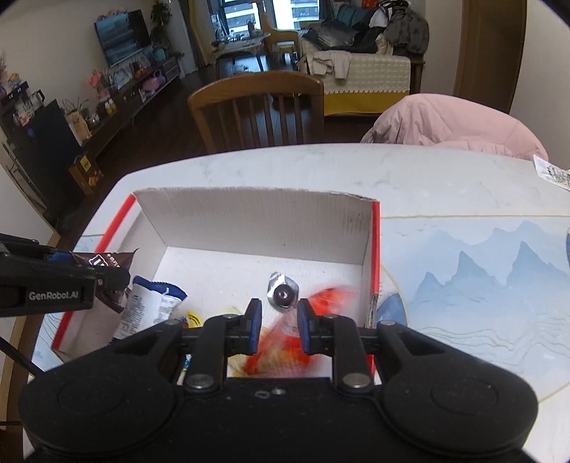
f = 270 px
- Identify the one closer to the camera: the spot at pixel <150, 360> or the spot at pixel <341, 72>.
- the spot at pixel <150, 360>
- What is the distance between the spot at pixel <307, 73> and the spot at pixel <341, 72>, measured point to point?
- 0.8 ft
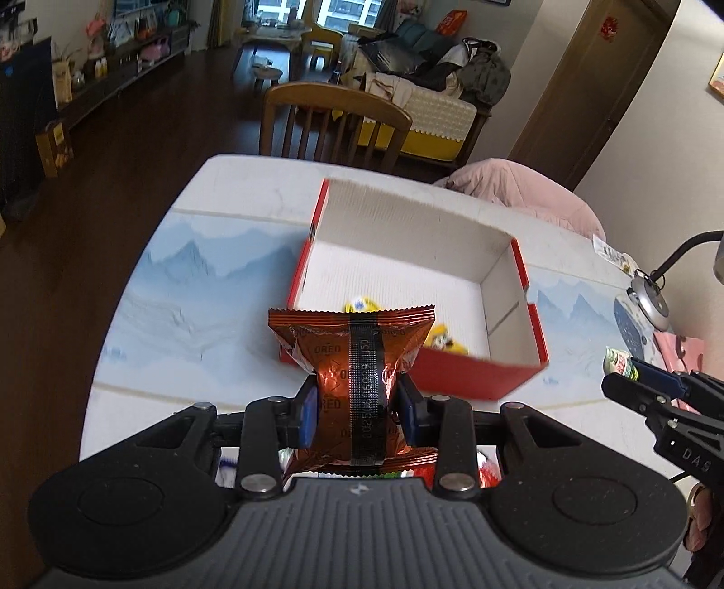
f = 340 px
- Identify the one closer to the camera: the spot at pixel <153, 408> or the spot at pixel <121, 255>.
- the spot at pixel <153, 408>
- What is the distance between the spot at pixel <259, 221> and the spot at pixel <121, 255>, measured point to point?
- 3.9 ft
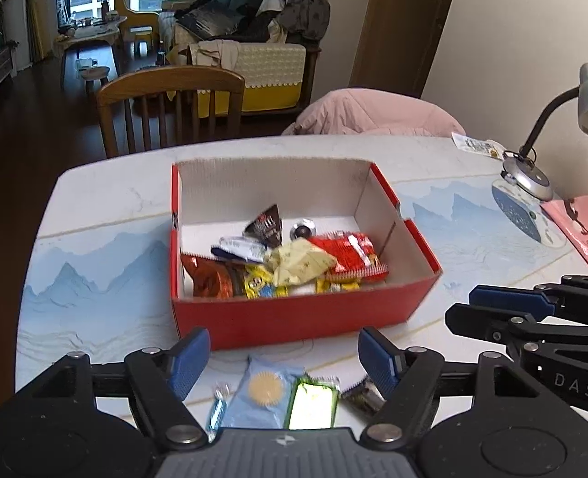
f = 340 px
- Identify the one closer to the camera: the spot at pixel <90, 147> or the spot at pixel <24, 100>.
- the spot at pixel <90, 147>
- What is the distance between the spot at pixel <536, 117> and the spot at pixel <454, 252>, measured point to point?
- 2.5 ft
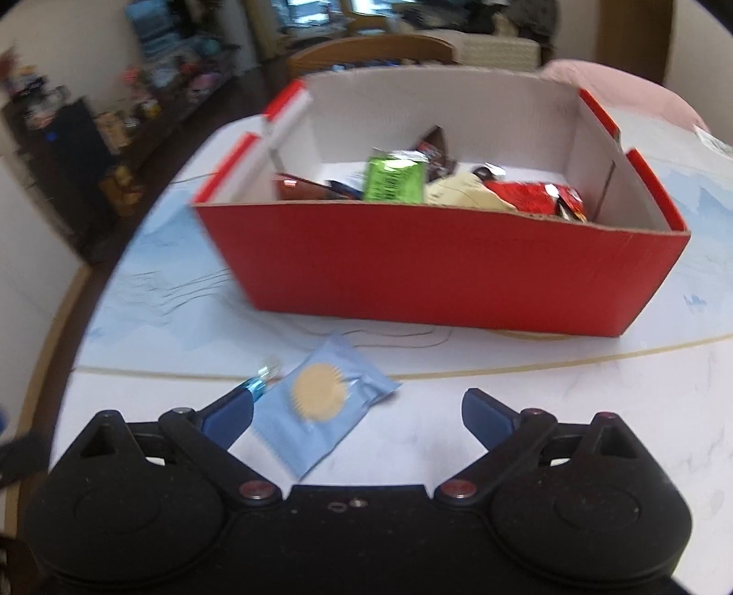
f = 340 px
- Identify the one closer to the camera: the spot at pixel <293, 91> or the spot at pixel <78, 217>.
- the spot at pixel <293, 91>
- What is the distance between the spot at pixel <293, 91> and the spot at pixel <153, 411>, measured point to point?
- 1.0 ft
